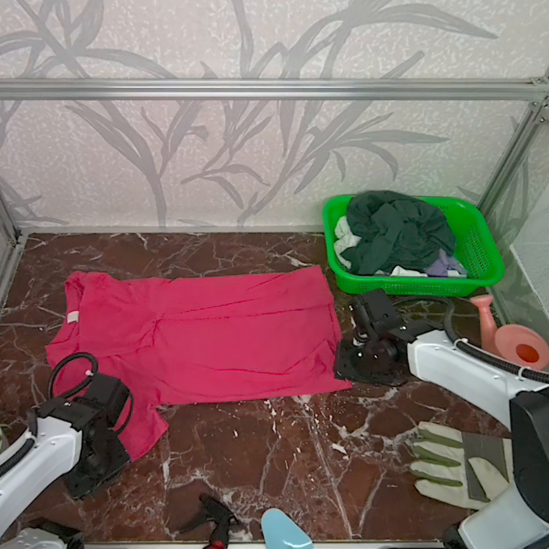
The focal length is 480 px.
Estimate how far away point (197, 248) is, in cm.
121.0
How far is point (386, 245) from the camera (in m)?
1.069
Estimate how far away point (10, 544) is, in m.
0.580
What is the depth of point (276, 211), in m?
1.250
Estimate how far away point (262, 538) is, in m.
0.777
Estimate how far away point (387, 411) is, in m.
0.934
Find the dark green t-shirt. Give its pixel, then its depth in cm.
(395, 229), 106.5 cm
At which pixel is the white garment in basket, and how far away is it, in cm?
(345, 239), 118.6 cm
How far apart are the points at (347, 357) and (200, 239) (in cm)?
52.2
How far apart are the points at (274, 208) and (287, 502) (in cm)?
69.6
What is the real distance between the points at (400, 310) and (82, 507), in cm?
75.7
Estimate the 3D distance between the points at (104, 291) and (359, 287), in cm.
57.4
